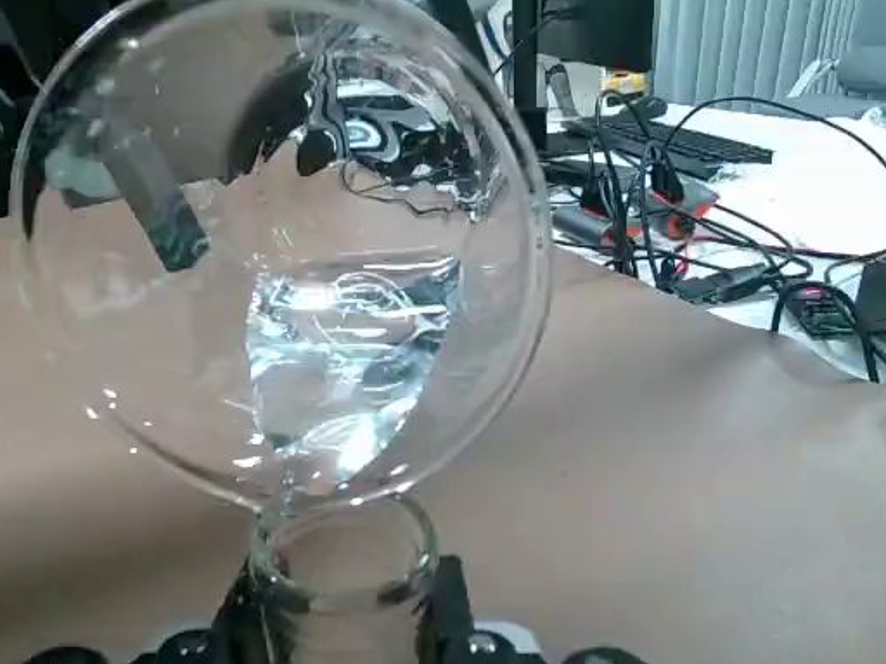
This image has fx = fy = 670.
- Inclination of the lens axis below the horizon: 26°
